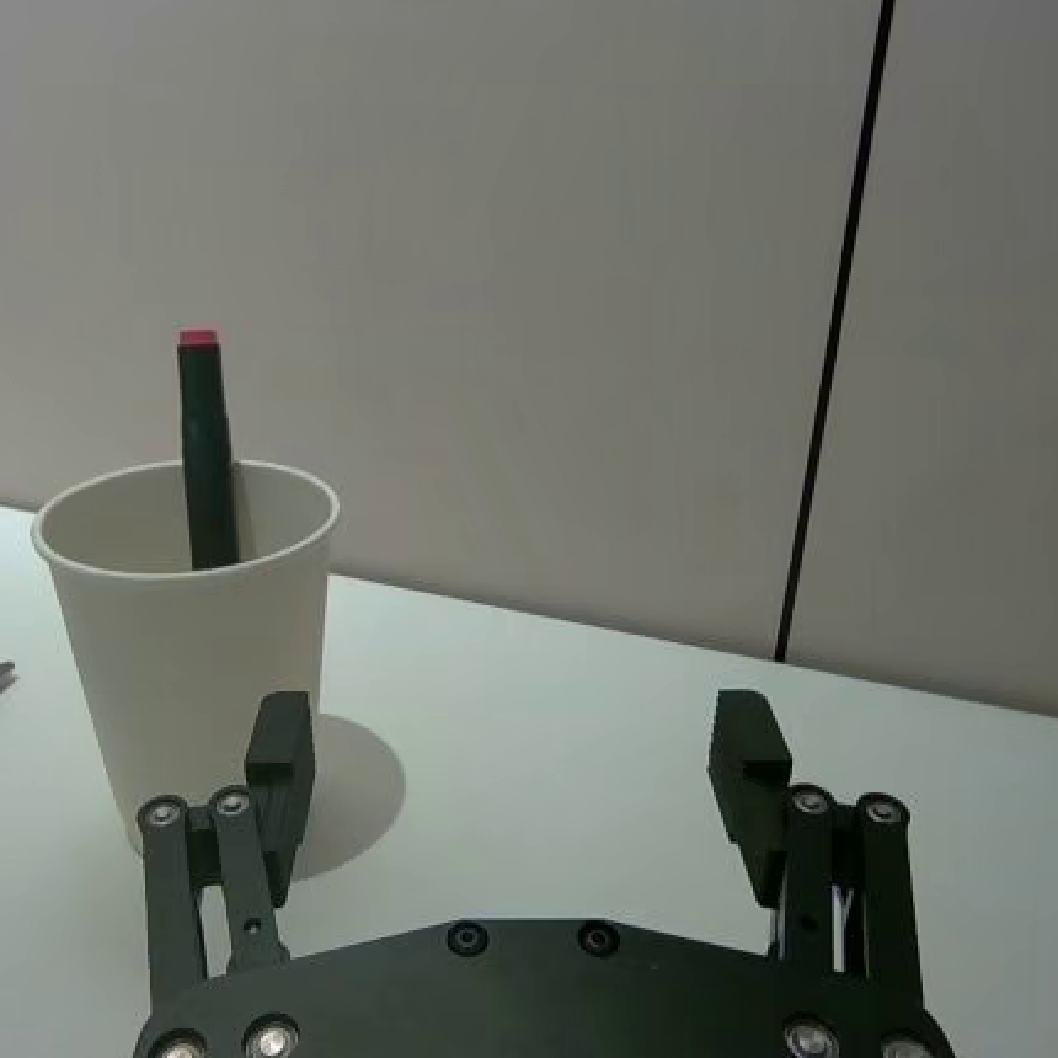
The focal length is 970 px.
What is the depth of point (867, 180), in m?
0.35
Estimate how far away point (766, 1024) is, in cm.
11.0
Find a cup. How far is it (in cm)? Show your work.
Location: (183, 650)
Opposite edges: (80, 675), (325, 599)
Size in pixels = √((325 − 80)² + (675 − 599)²) = 257 px
Physical size ≈ 7.3 cm
Distance from the camera = focal length × physical size / size in pixels = 970 × 7.3 / 257 = 27.6 cm
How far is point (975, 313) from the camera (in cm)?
35.4
